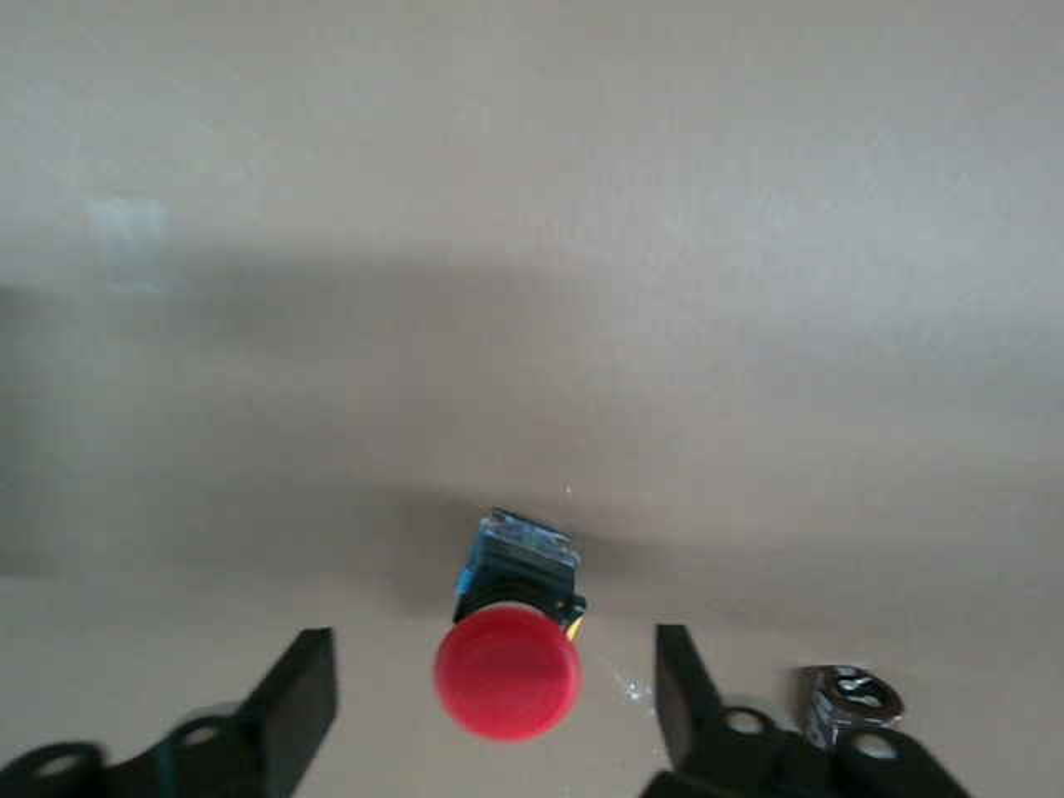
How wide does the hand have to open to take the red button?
about 3.8cm

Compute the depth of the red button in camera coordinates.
about 16.7cm

